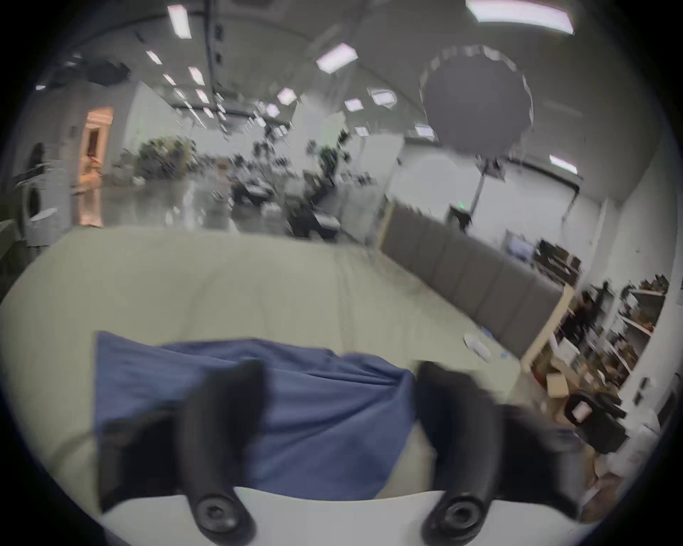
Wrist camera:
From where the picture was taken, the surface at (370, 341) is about 49.5 cm away.
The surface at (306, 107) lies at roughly 453.8 cm from the camera.
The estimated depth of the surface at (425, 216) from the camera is 108.6 cm.
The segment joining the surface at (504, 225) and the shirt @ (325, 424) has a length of 742.4 cm.
